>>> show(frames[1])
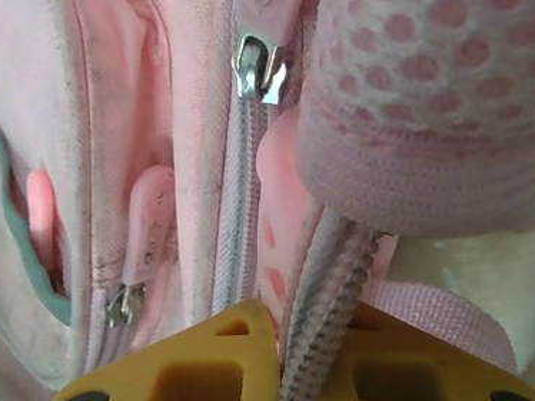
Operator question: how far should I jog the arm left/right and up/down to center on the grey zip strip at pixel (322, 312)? right by 0 cm / up by 3 cm
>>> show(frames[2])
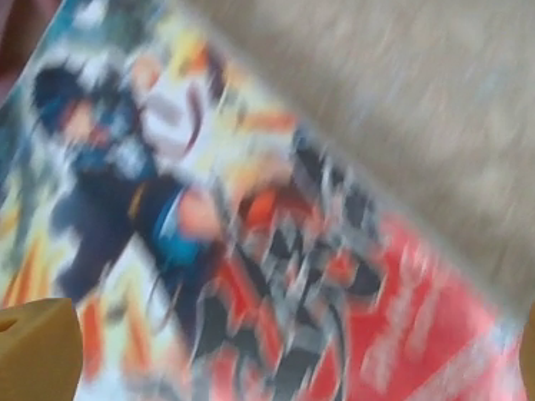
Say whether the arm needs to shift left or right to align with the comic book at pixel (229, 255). left
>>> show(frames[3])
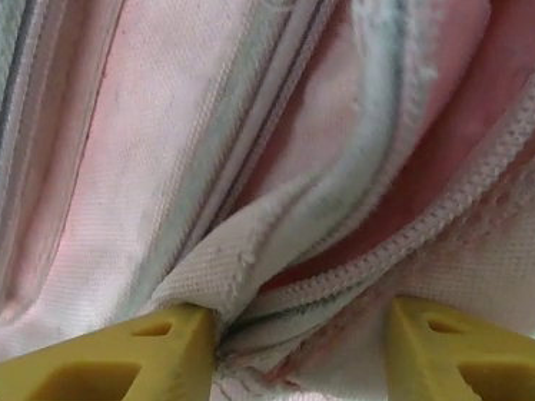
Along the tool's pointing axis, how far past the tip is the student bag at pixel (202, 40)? 2 cm
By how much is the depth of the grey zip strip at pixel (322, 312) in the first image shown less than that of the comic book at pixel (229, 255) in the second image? 13 cm
